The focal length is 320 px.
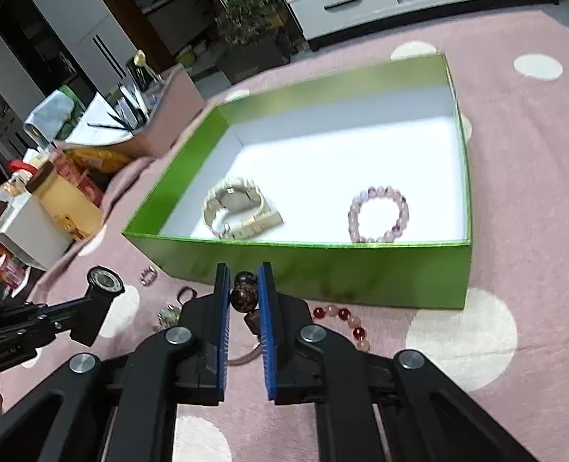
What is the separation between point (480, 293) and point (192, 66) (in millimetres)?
3380

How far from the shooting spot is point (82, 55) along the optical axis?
2.263 meters

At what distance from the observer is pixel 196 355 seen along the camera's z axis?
3.04 inches

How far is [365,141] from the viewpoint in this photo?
12.38 inches

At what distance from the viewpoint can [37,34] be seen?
2.568m

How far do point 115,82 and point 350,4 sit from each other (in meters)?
2.281

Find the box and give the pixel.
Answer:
[319,269]

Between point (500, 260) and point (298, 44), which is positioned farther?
point (298, 44)

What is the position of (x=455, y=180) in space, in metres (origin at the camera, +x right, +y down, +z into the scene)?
(0.142, -0.037, 0.235)

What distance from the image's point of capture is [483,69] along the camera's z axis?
301 millimetres

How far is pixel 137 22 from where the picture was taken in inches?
82.04

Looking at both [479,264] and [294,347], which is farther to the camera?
[479,264]

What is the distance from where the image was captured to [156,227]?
299mm

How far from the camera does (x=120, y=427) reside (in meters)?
0.046

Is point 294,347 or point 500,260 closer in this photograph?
point 294,347

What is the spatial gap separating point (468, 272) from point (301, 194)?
0.191 metres

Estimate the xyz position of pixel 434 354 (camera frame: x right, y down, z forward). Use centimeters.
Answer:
(9.2, 7.7, 17.0)
